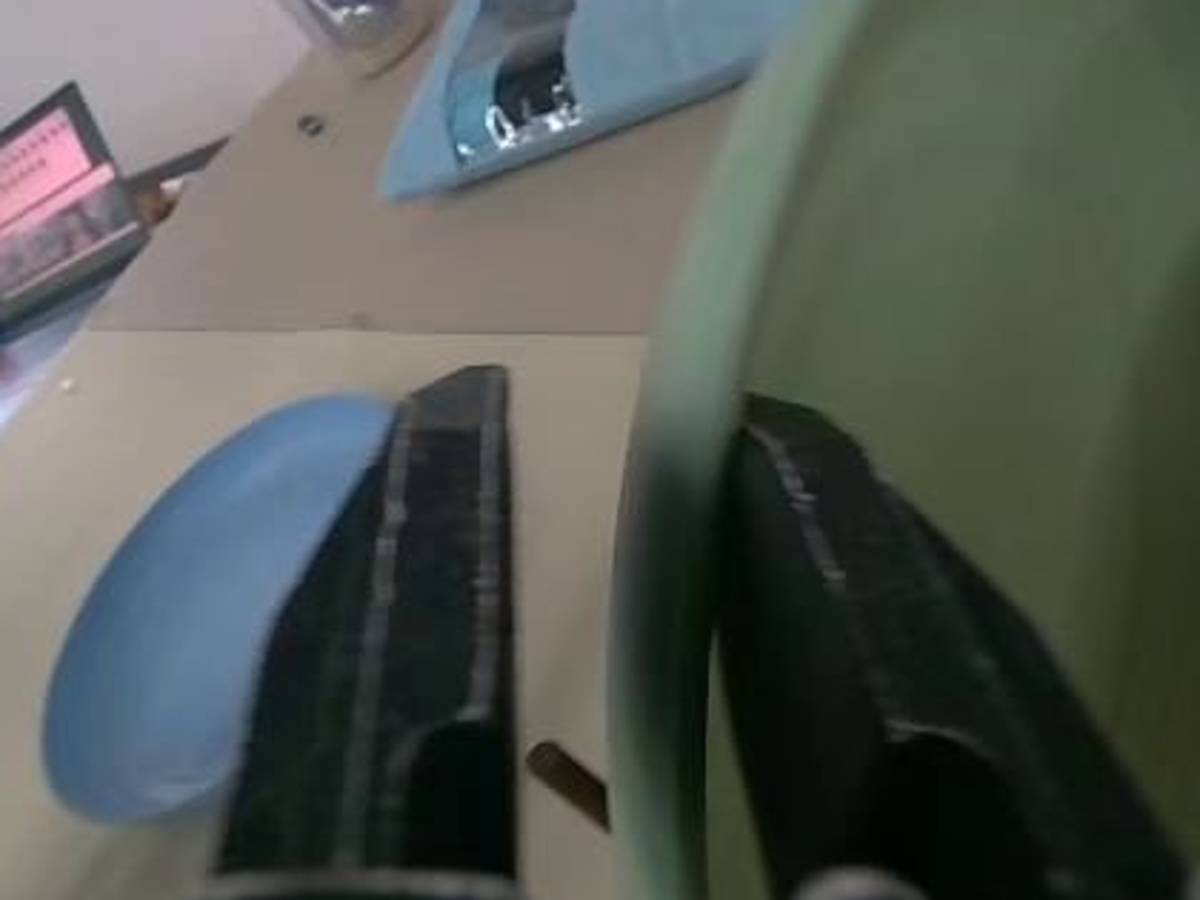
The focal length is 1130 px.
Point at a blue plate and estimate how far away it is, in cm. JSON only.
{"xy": [147, 701], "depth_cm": 44.3}
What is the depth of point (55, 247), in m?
1.23
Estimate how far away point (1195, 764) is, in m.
0.16
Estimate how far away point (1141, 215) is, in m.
0.16
